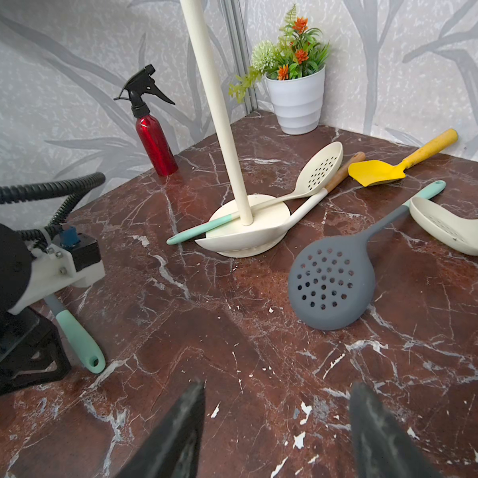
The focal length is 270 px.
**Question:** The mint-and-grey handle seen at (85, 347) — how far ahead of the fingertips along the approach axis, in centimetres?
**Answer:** 16.6 cm

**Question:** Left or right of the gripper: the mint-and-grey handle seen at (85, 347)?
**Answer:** Left

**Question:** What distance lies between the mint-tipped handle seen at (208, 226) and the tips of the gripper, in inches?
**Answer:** 14.2 in

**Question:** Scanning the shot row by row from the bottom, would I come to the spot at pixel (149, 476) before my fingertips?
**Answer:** Yes

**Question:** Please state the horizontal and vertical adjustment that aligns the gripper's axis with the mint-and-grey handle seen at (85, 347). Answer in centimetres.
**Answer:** Left: 22.4 cm, down: 15.7 cm

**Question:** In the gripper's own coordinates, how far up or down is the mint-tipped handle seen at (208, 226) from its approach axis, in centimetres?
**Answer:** Down: 8.6 cm

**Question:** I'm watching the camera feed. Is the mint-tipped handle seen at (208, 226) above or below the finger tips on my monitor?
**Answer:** Above

